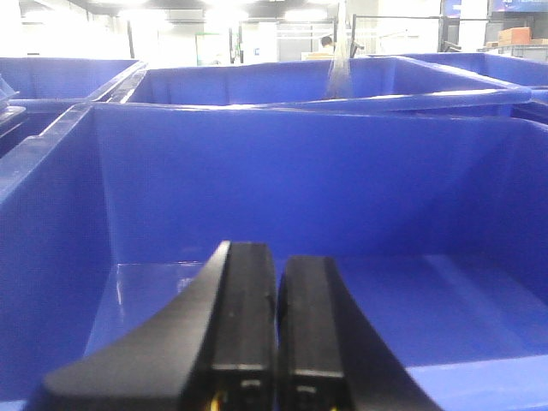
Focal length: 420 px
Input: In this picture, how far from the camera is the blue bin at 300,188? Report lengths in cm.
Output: Roughly 46.1 cm from the viewpoint.
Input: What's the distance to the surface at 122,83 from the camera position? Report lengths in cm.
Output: The surface at 122,83 sits about 59.7 cm away.
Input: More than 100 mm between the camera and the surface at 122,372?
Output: No
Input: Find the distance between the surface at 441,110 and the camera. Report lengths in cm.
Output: 49.7 cm.
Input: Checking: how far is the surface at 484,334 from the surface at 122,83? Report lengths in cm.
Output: Somewhere around 53.2 cm.
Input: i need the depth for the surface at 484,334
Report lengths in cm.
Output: About 39.6 cm from the camera.
